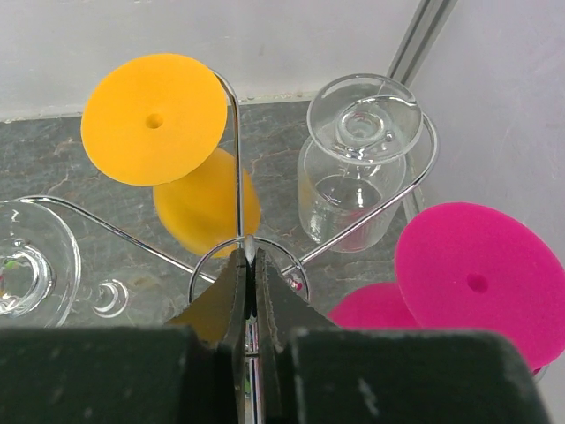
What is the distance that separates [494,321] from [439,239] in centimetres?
4.0

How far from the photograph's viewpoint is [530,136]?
1.251 ft

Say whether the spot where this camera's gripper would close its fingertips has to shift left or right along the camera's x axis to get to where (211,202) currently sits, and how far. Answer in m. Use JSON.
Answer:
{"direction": "left", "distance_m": 0.034}

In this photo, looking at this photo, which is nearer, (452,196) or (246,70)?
(452,196)

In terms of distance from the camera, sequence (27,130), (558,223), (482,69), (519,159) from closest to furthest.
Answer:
1. (558,223)
2. (519,159)
3. (482,69)
4. (27,130)

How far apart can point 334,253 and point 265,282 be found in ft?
1.389

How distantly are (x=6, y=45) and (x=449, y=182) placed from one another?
23.74 inches

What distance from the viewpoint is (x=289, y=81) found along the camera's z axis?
60.3 centimetres

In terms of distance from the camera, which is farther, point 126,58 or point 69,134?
point 69,134

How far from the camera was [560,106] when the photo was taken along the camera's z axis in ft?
1.132

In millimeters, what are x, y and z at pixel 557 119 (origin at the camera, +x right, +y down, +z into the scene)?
(240, -81, 349)

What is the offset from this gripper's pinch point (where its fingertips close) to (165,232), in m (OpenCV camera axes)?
(-0.150, 0.011, 0.366)

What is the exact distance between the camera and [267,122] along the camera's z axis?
591 millimetres

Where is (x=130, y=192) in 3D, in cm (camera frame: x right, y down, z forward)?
(-21.9, -2.9, 53.3)

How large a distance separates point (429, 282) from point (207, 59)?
0.477 m

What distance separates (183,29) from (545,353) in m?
0.498

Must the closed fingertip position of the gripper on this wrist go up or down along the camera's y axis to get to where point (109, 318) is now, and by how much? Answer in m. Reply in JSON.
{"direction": "down", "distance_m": 0.118}

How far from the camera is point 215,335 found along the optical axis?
0.230 ft

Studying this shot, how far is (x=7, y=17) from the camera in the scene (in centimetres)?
42.7

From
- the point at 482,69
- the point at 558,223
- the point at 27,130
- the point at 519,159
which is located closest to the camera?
the point at 558,223

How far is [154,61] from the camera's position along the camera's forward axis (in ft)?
0.636

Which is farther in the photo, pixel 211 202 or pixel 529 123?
pixel 529 123

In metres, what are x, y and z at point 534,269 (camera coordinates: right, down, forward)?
(0.108, 0.025, 0.171)

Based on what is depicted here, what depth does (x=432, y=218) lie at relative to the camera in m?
0.183

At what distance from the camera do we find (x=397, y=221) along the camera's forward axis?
0.545 metres

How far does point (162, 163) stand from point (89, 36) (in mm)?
402

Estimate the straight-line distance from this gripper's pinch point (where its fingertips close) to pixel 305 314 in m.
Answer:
0.067
